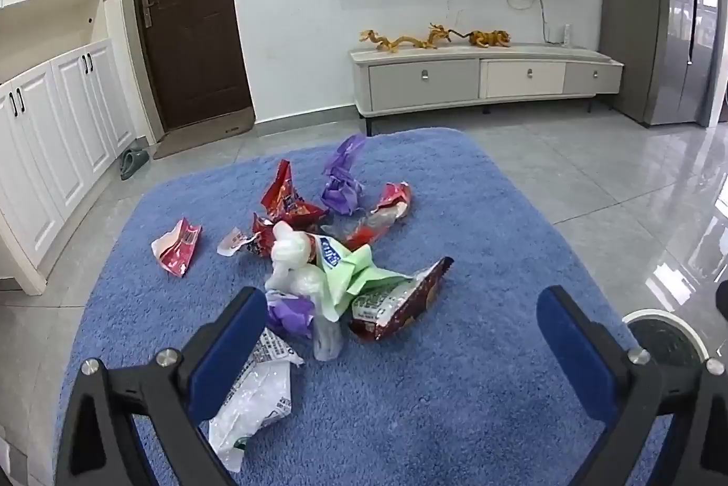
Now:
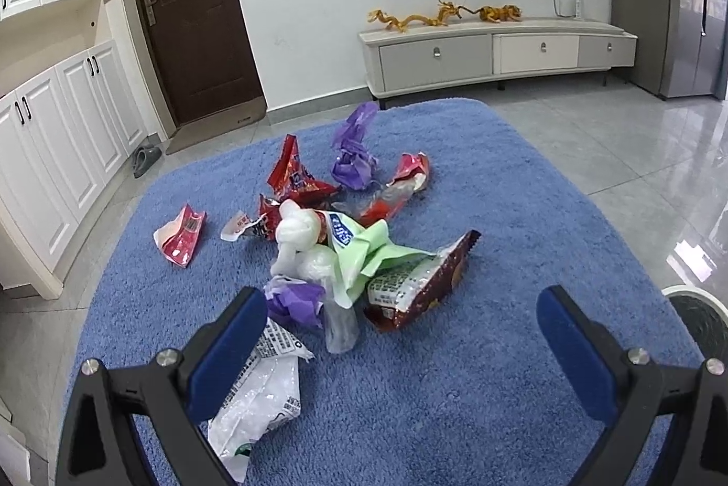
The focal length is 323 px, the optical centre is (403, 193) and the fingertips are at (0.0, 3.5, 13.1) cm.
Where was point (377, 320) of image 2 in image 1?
[360, 333]
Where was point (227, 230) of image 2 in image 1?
[223, 245]
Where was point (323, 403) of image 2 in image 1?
[311, 403]
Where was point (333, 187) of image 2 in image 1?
[321, 210]
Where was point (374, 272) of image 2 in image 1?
[358, 291]
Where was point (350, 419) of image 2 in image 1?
[334, 418]
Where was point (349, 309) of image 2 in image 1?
[336, 322]
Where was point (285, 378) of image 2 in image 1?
[278, 381]
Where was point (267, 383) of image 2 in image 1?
[262, 384]
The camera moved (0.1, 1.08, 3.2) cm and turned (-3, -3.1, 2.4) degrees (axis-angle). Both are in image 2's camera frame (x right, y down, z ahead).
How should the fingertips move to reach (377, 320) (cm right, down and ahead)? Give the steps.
Match in image 1: (360, 333)
Lens distortion: small
Without the rotation = (360, 333) rotated by (3, 3.1, -2.4) degrees = (384, 314)
Parallax in x = 384 − 377 = 7 px, too small to triangulate
Estimated depth ≈ 19.6 cm
Right of the camera ≈ -1.7 cm
Down from the camera ≈ 8.2 cm
Offset = (right, down, depth) − fingertips = (-1.7, 8.2, 19.6) − (0.0, 3.5, 13.1) = (-1.7, 4.7, 6.5) cm
Would the fingertips close on that exact spot? no
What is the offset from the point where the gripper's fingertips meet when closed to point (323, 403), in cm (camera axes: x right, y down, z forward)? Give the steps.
Match in image 1: (311, 403)
Lens distortion: too large to triangulate
Estimated depth ≈ 17.1 cm
Right of the camera ≈ -5.1 cm
Down from the camera ≈ 13.5 cm
Offset = (right, down, depth) − fingertips = (-5.1, 13.5, 17.1) − (0.0, 3.5, 13.1) = (-5.1, 10.0, 4.0) cm
Would the fingertips close on that exact spot? no
